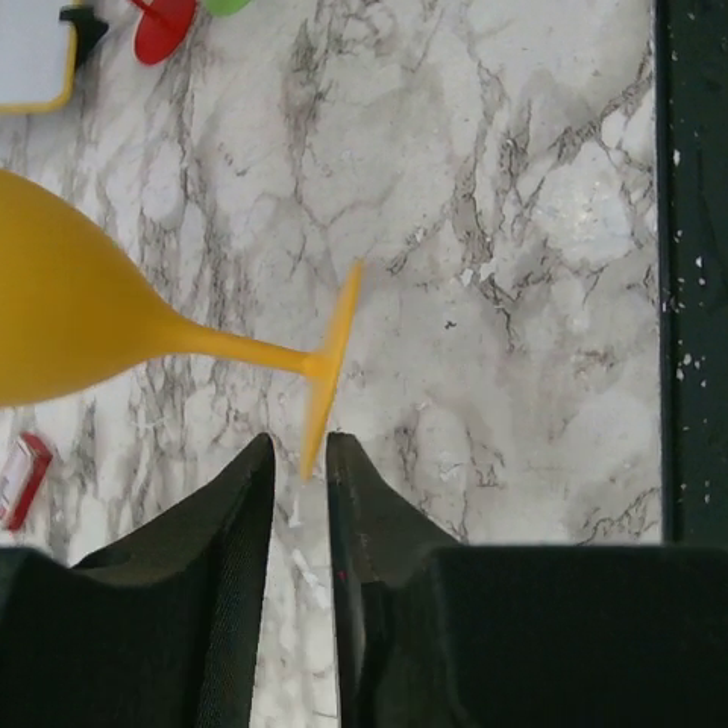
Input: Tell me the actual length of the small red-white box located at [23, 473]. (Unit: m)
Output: Somewhere around 0.071 m.
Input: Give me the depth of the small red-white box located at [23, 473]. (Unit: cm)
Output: Around 45.6 cm.
